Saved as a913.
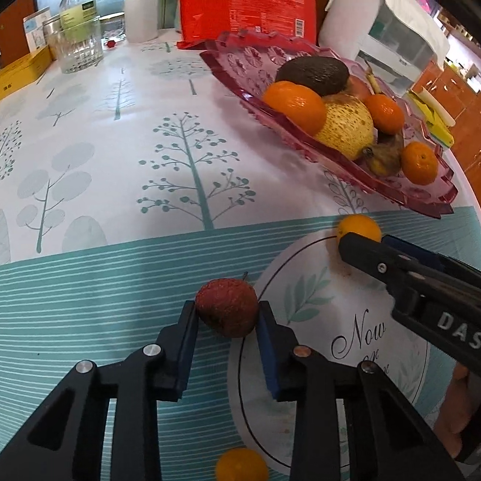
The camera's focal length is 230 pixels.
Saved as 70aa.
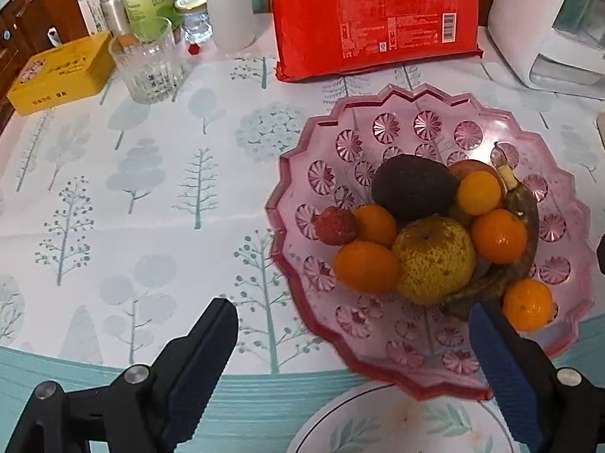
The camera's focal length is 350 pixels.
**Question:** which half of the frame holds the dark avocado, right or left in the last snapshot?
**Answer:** right

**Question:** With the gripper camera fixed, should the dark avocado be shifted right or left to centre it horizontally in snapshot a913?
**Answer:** left

